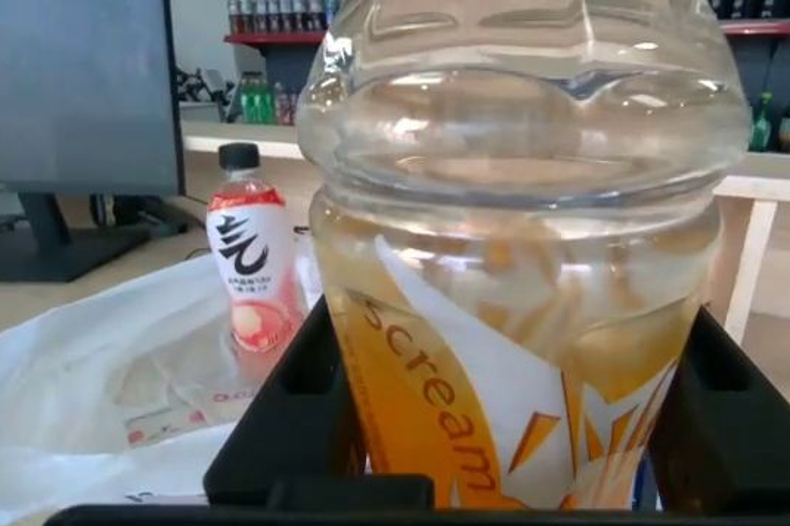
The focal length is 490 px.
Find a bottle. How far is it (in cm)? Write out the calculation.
Pixel: (248, 220)
Opposite edges: (218, 268), (294, 250)
Size in pixels = sqrt((294 - 218)^2 + (268 - 250)^2) = 78 px
True size ≈ 6.1 cm
Distance from the camera = focal length * true size / size in pixels = 490 * 6.1 / 78 = 38.3 cm
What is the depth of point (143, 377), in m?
0.440
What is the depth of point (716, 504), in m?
0.067
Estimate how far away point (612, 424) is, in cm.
7.7
